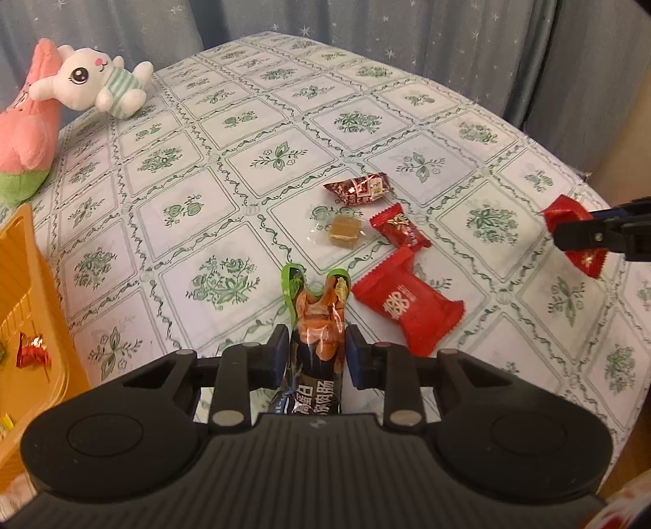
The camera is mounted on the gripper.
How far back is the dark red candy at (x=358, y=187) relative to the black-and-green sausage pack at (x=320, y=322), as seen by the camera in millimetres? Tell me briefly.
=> 83 millimeters behind.
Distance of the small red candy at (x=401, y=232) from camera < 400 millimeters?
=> Yes.
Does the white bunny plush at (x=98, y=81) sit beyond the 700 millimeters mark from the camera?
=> No.
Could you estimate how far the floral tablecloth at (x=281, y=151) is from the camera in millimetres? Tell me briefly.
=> 279 millimeters or so.
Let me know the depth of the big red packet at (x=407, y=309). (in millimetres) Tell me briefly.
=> Around 163 millimeters.
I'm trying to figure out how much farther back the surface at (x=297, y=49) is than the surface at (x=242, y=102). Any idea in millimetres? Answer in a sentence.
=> It's 98 millimeters farther away.
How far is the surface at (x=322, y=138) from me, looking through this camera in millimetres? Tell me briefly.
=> Close to 286 millimeters.
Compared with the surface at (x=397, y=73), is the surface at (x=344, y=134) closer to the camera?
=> Yes.
